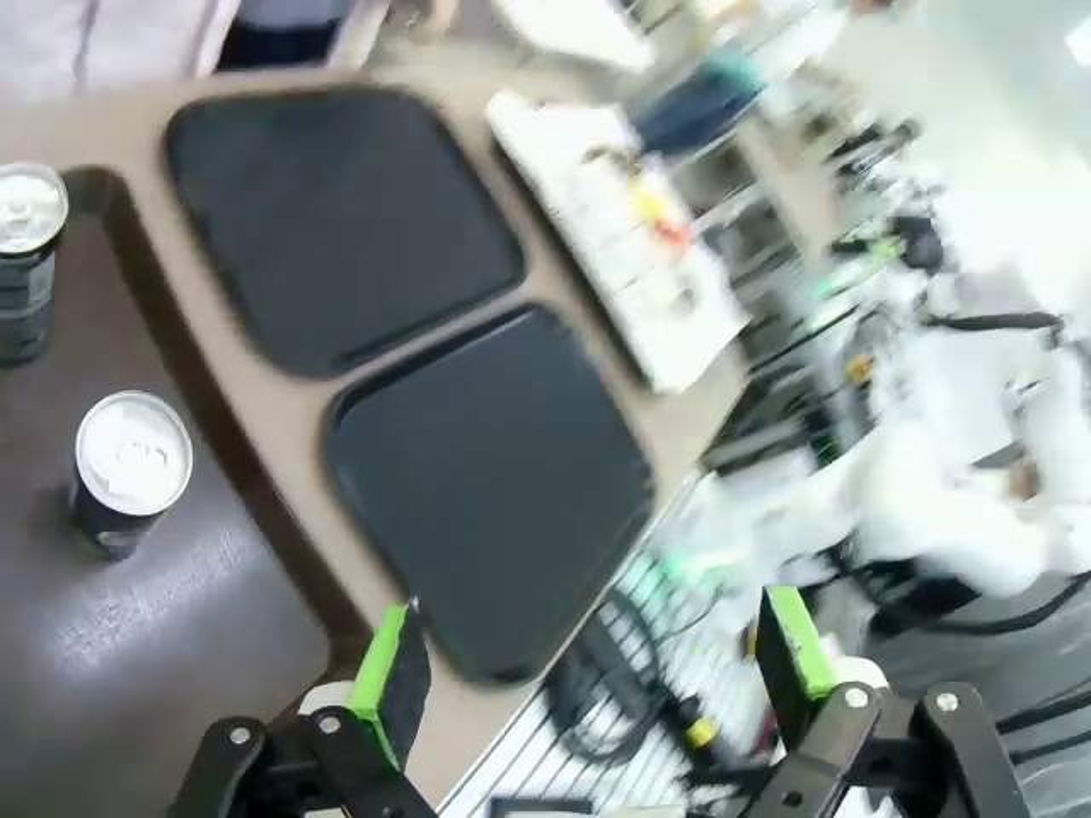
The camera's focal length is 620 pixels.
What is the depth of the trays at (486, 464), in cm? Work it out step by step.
Physical size ≈ 26.7 cm
Opposite edges: (421, 356), (579, 619)
Apparent size = √((579 − 421)² + (619 − 356)²) = 307 px
Depth = focal length × physical size / apparent size = 620 × 26.7 / 307 = 53.9 cm
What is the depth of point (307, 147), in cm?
49.0
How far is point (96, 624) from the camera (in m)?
0.259
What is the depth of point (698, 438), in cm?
79.5
